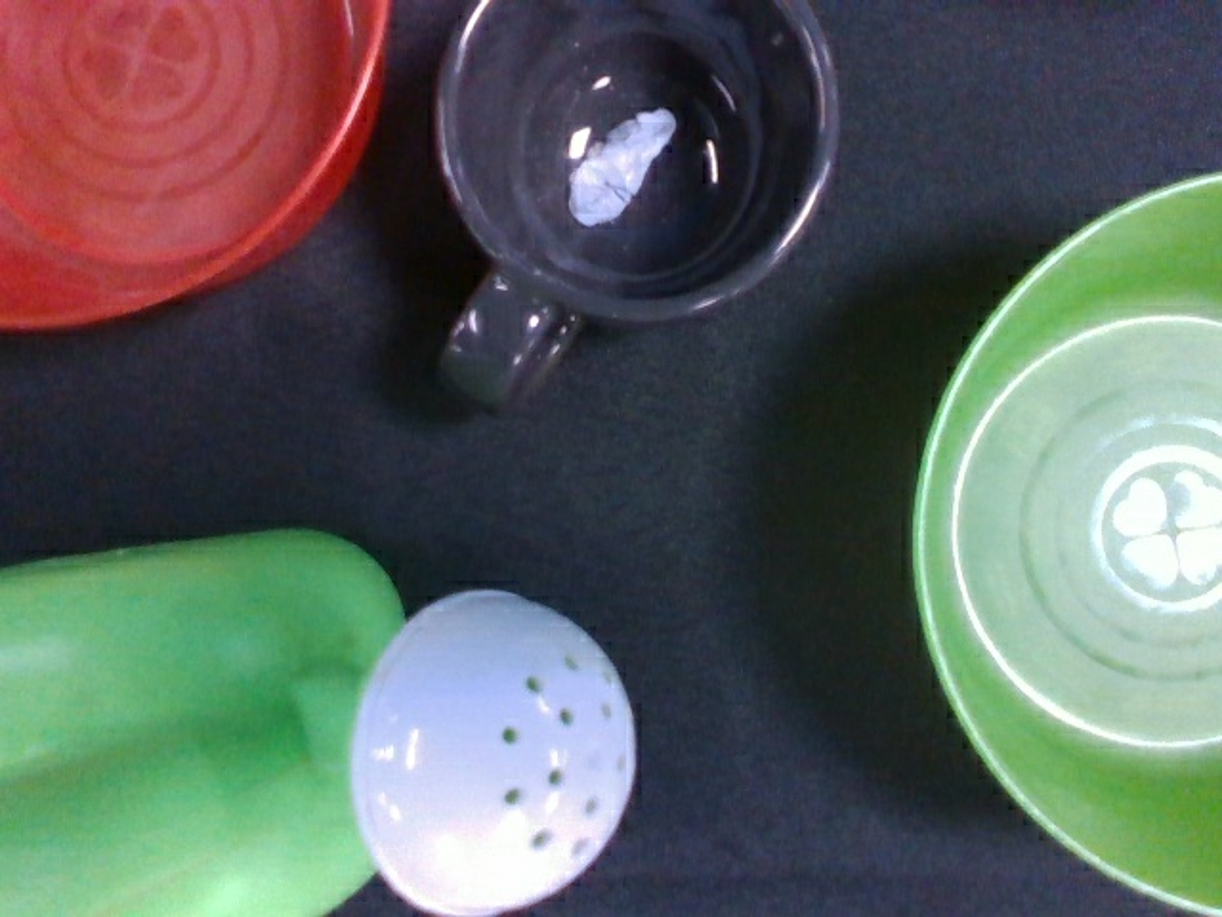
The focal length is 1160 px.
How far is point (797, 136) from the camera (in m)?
0.19
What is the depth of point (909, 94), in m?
0.23
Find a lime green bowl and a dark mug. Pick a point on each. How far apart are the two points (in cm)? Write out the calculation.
Lime green bowl: pixel (1089, 537), depth ≈ 22.8 cm
Dark mug: pixel (634, 144), depth ≈ 22.0 cm
Gap across the image ≈ 11.6 cm
Depth gap = 22.8 − 22.0 = 0.8 cm
Straight-line distance = √(gap across the image² + depth gap²) = √(11.6² + 0.8²) = 11.6 cm
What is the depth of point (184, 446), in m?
0.23
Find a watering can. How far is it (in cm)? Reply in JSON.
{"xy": [174, 726], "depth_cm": 14.2}
